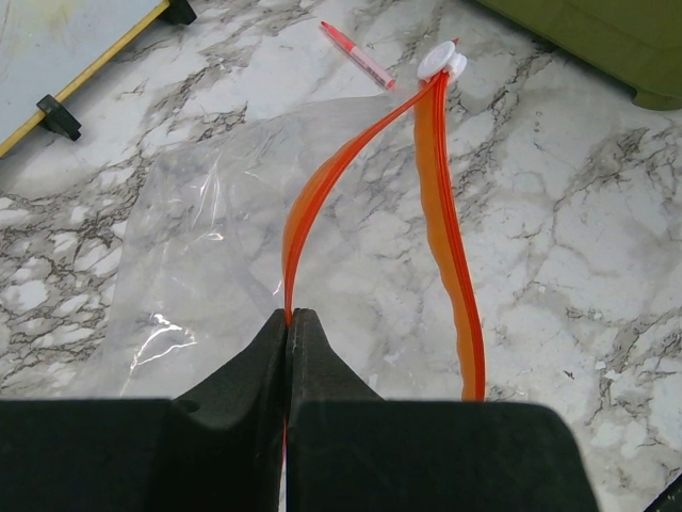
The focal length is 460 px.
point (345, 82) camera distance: 41.6 cm
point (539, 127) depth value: 42.1 cm
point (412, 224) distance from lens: 37.2 cm
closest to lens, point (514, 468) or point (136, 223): Point (514, 468)
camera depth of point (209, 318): 32.7 cm
